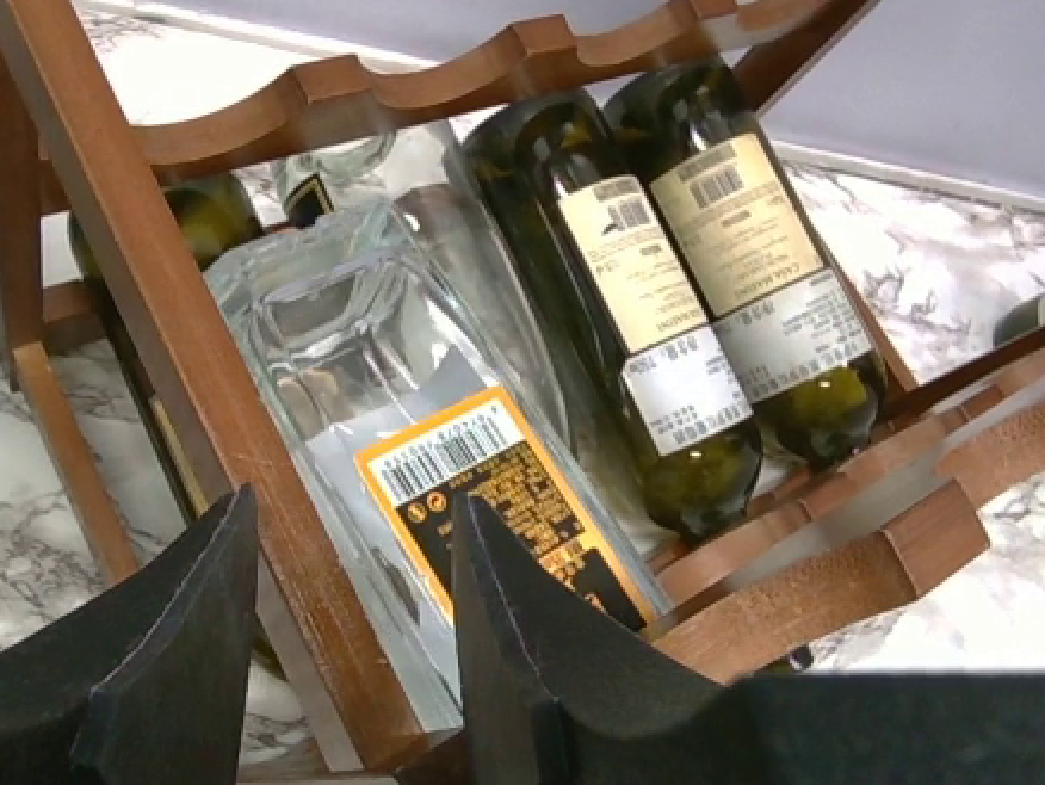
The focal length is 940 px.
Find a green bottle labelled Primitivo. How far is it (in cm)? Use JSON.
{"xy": [600, 268], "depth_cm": 42.1}
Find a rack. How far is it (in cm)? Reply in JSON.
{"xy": [850, 542], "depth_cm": 17.9}
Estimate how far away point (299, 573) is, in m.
0.154
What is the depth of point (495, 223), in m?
0.408
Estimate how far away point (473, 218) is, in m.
0.411
